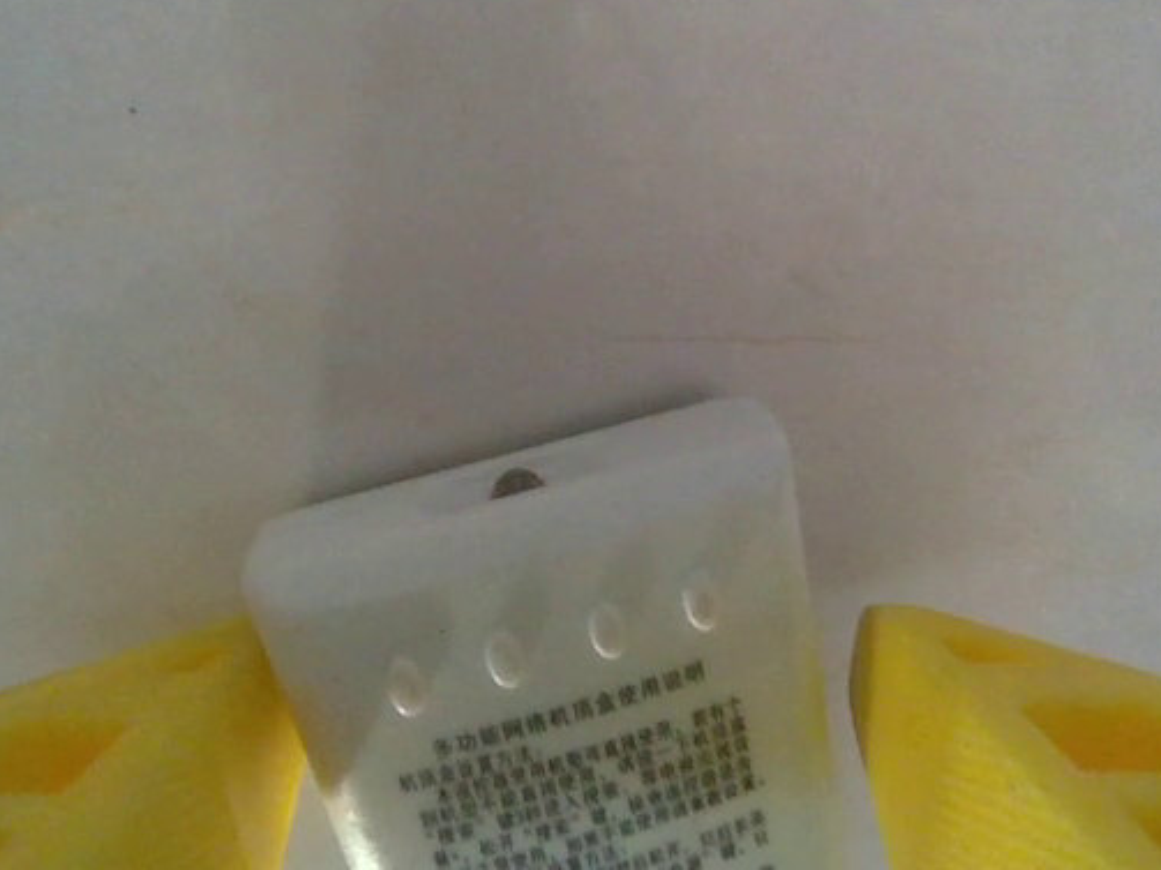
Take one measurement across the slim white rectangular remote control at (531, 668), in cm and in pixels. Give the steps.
Real size ≈ 4.7 cm
Edge pixels: (292, 703), (812, 628)
Size in the image = sqrt((812 - 292)^2 + (703 - 628)^2) = 525 px
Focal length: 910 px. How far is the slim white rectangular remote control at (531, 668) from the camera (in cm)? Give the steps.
Distance from the camera = focal length * real size / size in the image = 910 * 4.7 / 525 = 8.1 cm
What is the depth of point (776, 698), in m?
0.083
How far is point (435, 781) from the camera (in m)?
0.079
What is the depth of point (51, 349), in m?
0.079
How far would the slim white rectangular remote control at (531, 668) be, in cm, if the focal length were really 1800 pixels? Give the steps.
Distance from the camera = focal length * real size / size in the image = 1800 * 4.7 / 525 = 16.1 cm
